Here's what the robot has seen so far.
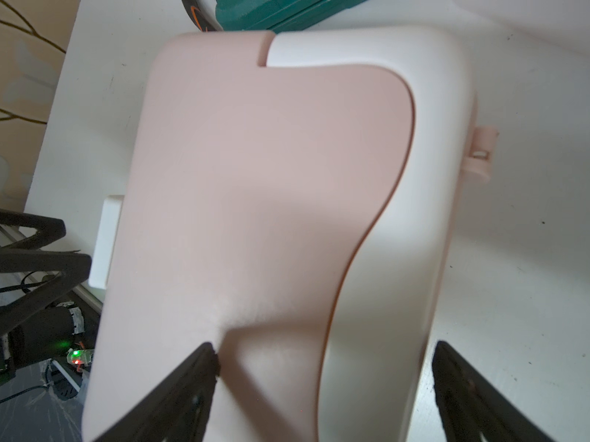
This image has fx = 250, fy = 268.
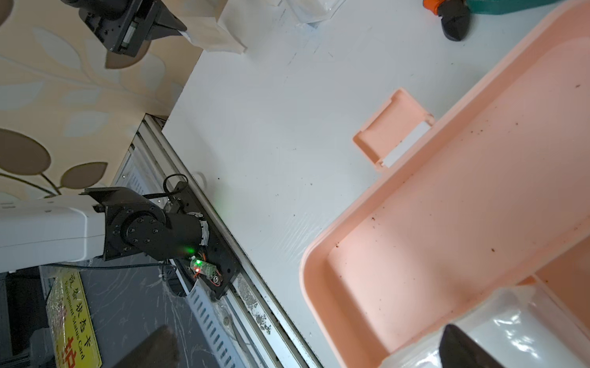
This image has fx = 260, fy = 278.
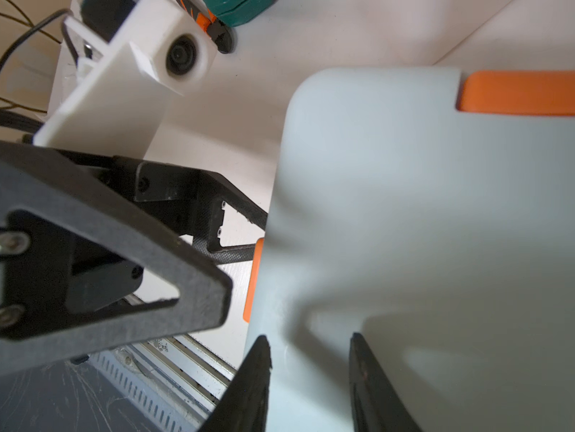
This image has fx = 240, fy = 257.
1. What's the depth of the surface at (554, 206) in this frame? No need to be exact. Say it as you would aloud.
seventy-one millimetres
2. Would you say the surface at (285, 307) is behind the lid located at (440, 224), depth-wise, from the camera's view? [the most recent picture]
yep
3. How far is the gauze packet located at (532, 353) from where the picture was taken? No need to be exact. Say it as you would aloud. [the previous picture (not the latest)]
one hundred twenty-five millimetres
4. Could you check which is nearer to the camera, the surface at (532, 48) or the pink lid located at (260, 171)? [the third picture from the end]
the pink lid located at (260, 171)
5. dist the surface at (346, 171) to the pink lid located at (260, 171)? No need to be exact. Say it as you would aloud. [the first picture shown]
thirty-four millimetres
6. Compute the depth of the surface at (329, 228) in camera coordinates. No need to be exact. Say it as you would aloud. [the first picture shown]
eighty-four millimetres
